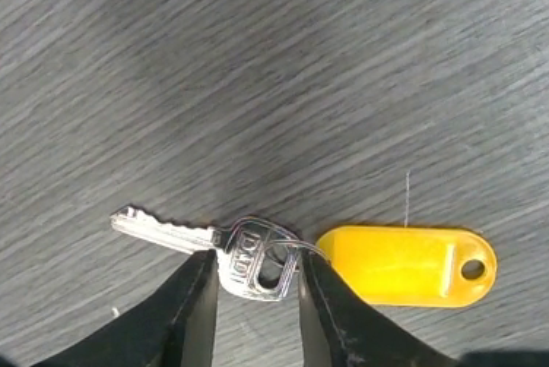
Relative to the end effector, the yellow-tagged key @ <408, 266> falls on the right.
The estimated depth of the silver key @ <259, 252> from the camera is 16 centimetres.
